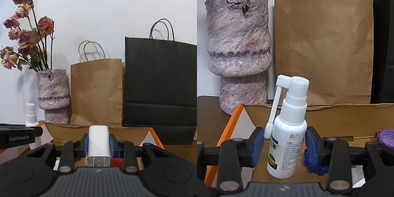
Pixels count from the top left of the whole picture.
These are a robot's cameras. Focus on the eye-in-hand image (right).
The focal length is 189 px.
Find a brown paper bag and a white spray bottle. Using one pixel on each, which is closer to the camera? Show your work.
Brown paper bag: pixel (322, 42), depth ≈ 35.6 cm
White spray bottle: pixel (288, 138), depth ≈ 13.9 cm
Compare the depths: 13.9 < 35.6
Closer to the camera: white spray bottle
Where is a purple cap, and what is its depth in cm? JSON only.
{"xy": [387, 136], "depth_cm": 27.6}
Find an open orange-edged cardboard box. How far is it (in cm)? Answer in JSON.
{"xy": [233, 126], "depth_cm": 23.8}
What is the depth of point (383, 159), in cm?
8.3
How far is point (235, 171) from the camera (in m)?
0.069
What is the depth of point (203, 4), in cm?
41.8
